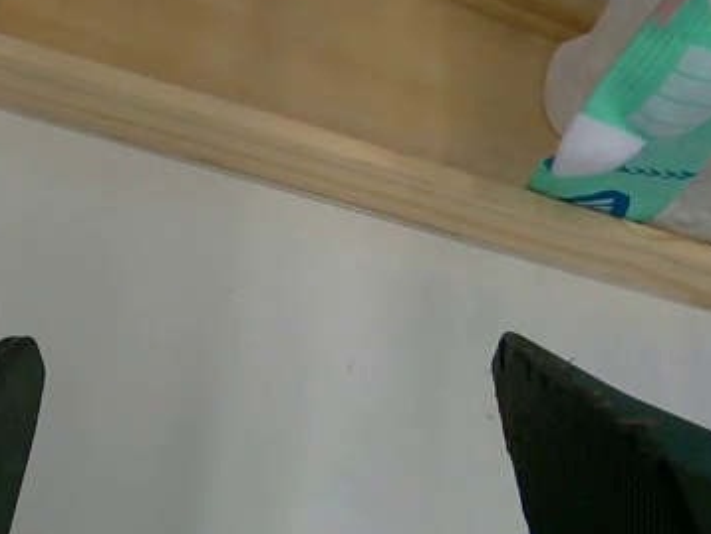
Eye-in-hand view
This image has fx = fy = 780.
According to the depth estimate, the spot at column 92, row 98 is 44.7 centimeters from the camera.
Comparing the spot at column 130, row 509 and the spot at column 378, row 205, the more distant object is the spot at column 378, row 205.
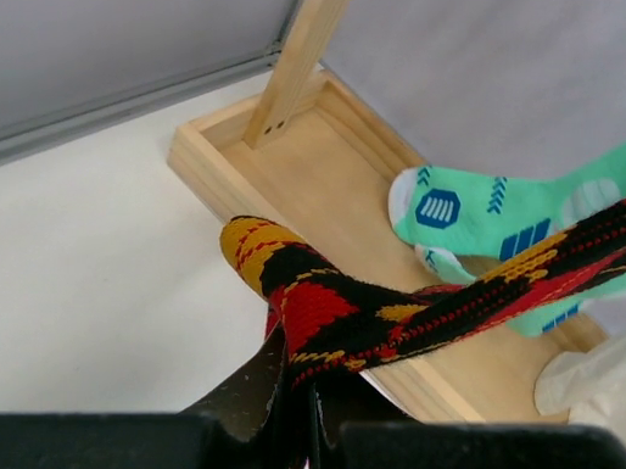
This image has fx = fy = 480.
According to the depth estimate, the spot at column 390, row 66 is 66.7 centimeters from the camera.
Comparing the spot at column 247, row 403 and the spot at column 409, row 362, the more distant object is the spot at column 409, row 362.
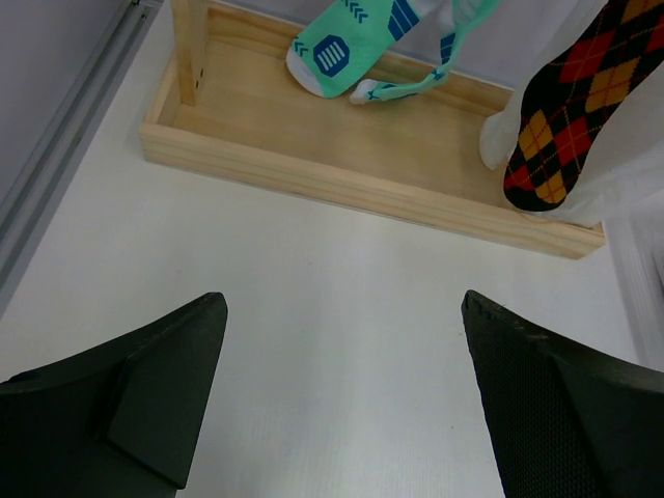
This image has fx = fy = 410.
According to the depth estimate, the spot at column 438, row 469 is 38.9 centimeters from the camera.
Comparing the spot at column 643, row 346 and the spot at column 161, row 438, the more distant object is the spot at column 643, row 346.
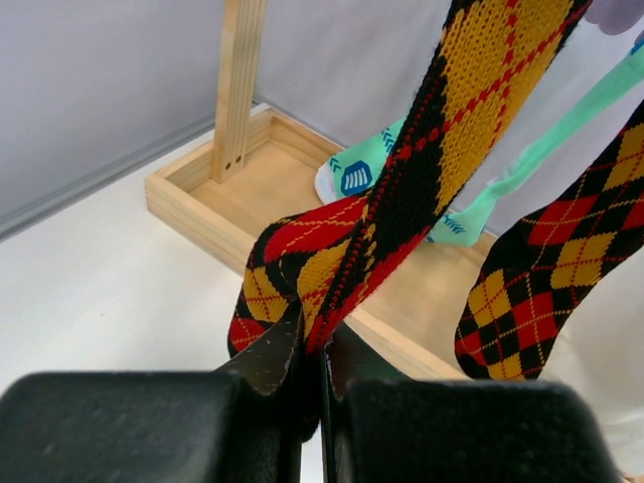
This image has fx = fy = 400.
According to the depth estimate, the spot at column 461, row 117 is 7.8 centimeters from the camera.
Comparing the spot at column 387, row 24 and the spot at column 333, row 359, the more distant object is the spot at column 387, row 24.
